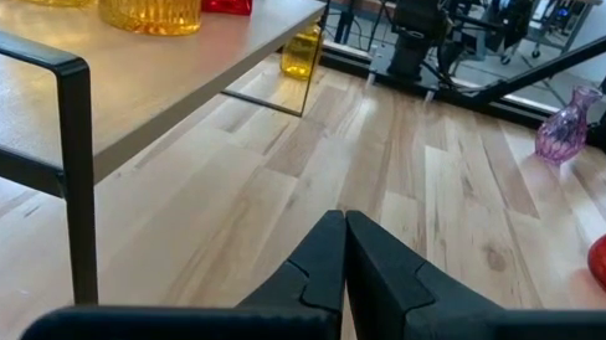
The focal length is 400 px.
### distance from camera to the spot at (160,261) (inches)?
Around 11.2 inches.

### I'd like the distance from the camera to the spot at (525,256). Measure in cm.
Roughly 38.0 centimetres.

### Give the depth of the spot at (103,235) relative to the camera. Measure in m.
0.294 metres from the camera.

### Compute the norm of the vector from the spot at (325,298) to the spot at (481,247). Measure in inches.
The distance is about 14.1 inches.

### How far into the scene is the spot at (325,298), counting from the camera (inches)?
Around 2.4 inches.

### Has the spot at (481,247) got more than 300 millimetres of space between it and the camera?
Yep

